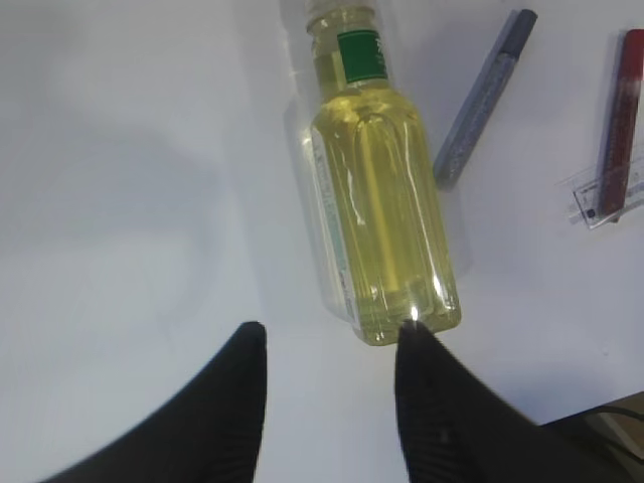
From the lens, pixel (161, 116) is about 0.311 m away.
Measured point to point, pixel (249, 225) and pixel (268, 38) are 0.120 m apart.
From where the picture was taken, pixel (164, 132) is about 0.312 m away.
Pixel (268, 38) appears at a camera distance of 0.319 m.
Depth comparison of pixel (249, 225) and pixel (432, 304): the farther is pixel (249, 225).
